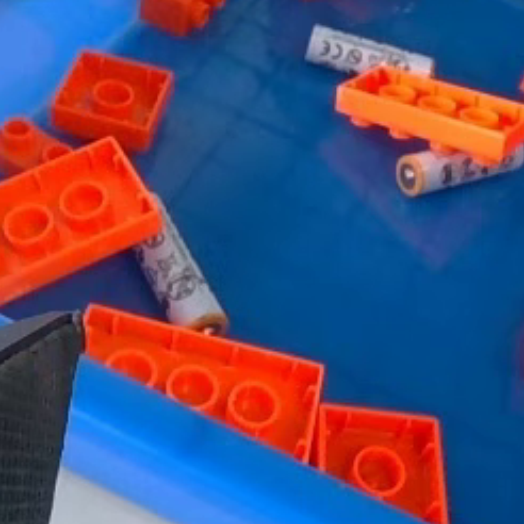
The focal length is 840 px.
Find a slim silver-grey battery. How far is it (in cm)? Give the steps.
Position in the image: (177, 284)
Edge pixels: (149, 287), (195, 261)
Size in pixels = √((195 - 149)² + (287 - 261)²) = 53 px
Physical size ≈ 1.4 cm
Depth = focal length · physical size / size in pixels = 840 · 1.4 / 53 = 22.2 cm
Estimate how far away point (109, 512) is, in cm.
18.9
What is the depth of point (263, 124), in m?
0.278
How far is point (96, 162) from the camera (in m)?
0.226
